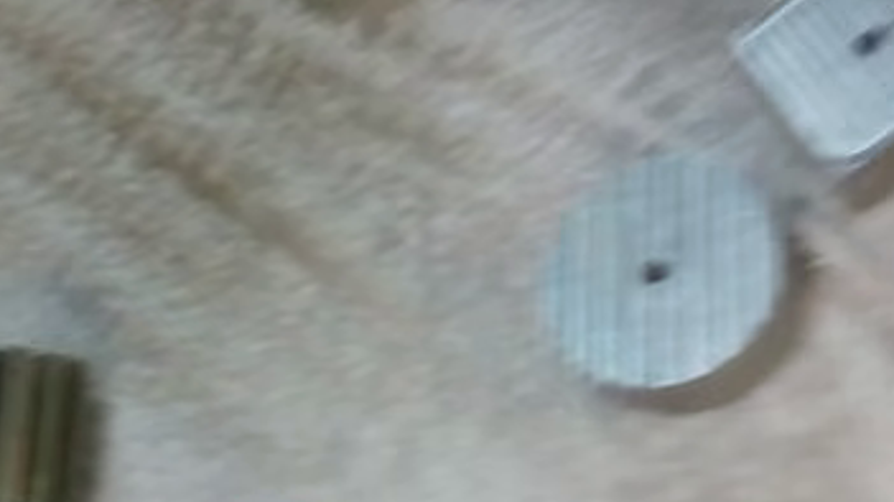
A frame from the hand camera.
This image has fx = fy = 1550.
the metal fixture at <668, 276> width, estimated	4.8 cm
the metal fixture at <668, 276> depth estimate	31.7 cm
